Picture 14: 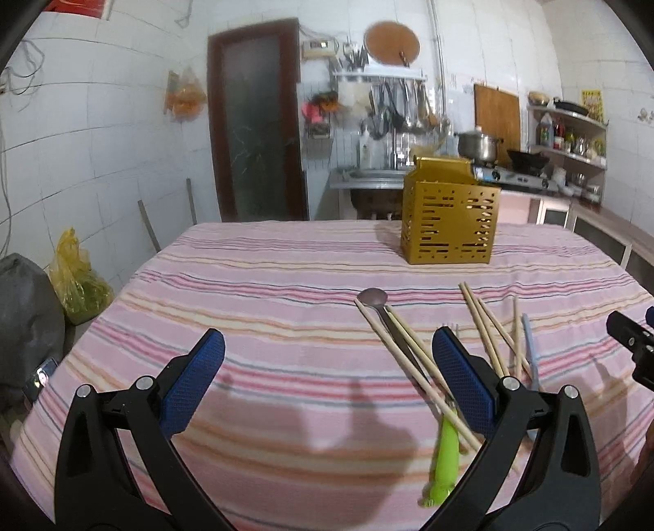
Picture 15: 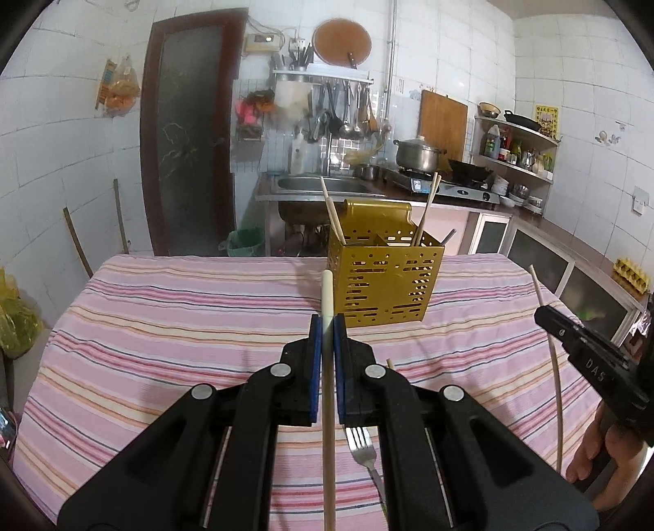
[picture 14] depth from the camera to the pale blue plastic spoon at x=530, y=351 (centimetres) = 19.1
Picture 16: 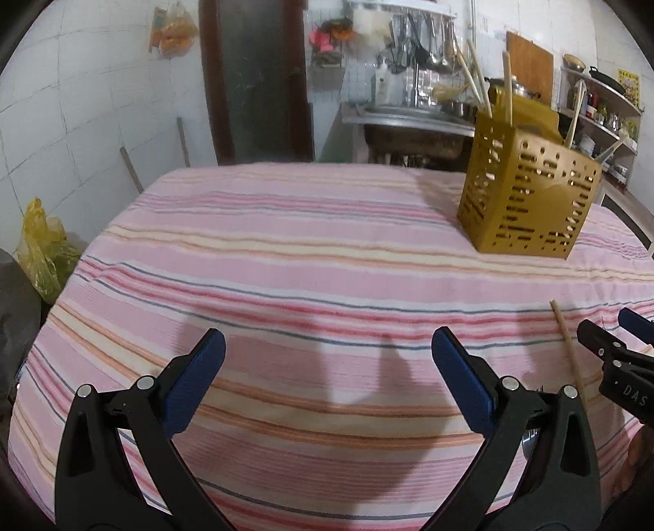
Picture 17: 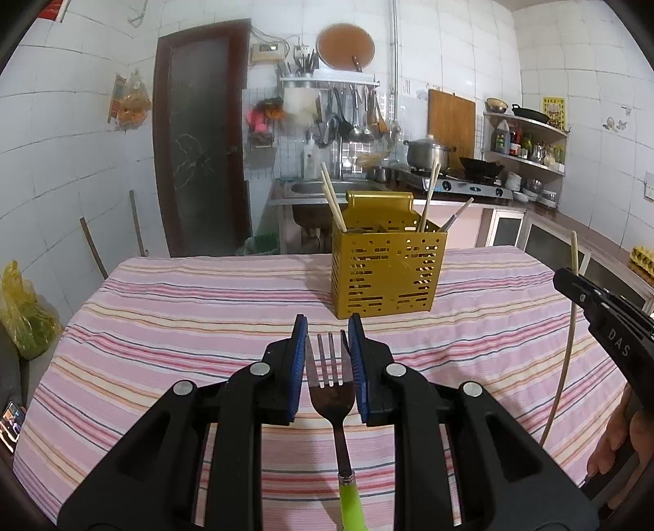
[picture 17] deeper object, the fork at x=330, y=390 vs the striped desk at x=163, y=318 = striped desk
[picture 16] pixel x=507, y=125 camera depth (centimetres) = 14.9
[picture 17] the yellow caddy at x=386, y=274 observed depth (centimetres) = 33.4
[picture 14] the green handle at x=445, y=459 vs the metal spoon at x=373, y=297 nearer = green handle
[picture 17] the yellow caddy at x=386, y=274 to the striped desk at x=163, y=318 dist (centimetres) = 33.7
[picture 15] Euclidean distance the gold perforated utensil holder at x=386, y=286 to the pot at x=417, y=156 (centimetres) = 112.3
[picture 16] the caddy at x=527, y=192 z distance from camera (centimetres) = 17.4
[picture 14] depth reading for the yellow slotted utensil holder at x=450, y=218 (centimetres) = 34.7
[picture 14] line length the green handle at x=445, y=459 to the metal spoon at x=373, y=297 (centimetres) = 21.1
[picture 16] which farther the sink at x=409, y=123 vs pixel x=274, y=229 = sink at x=409, y=123
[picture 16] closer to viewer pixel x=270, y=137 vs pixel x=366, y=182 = pixel x=366, y=182
